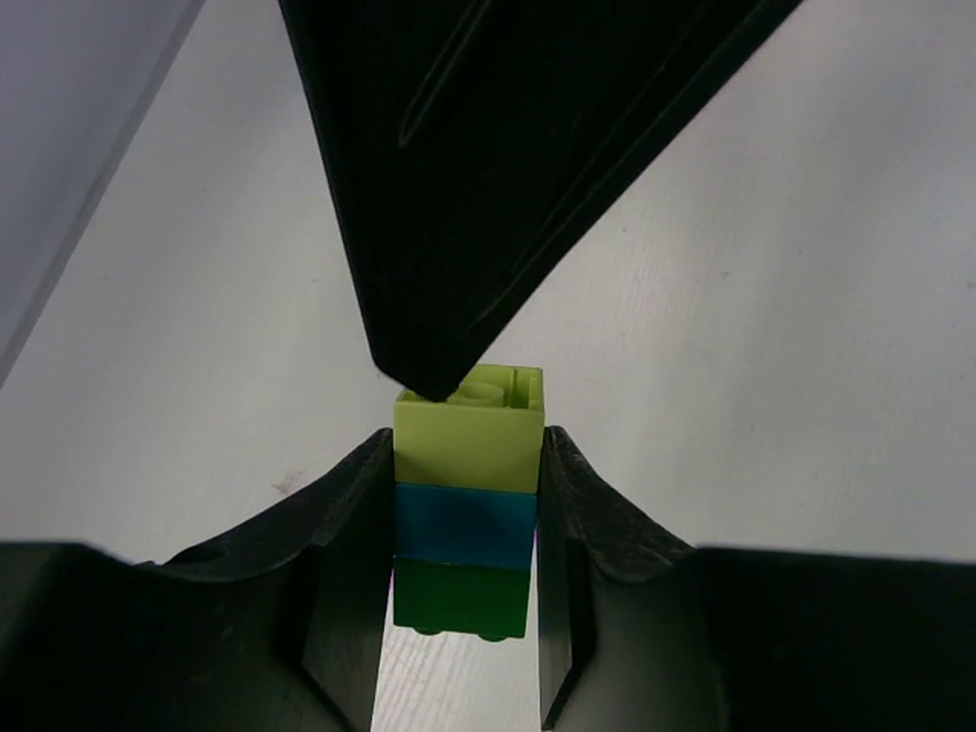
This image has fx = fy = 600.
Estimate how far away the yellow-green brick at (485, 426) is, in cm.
12.5
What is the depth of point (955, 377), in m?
0.319
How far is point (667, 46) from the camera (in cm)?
6.3
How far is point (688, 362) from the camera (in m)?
0.351
